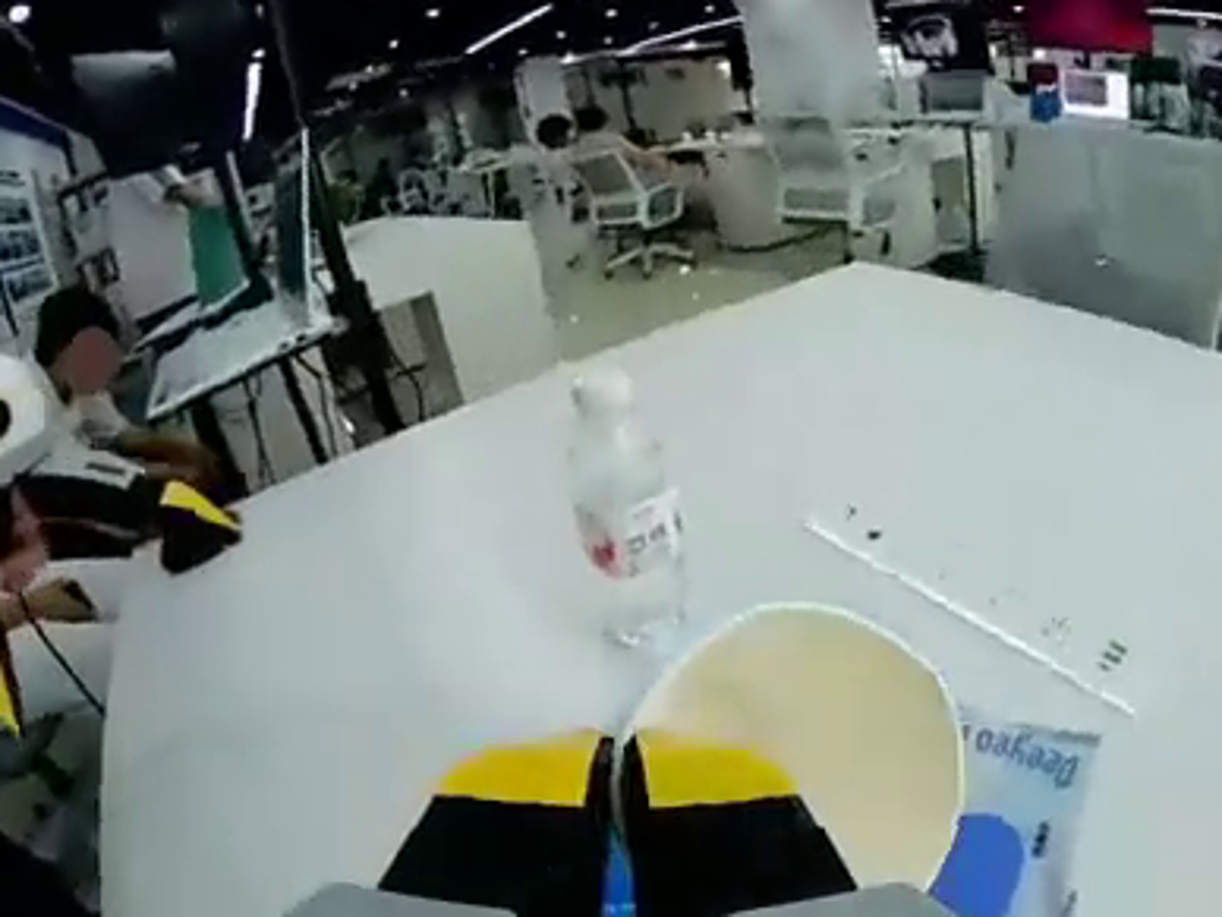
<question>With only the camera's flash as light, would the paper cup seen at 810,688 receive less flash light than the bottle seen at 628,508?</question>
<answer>no</answer>
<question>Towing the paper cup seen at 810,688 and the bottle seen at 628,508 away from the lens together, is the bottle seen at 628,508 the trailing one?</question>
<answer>no</answer>
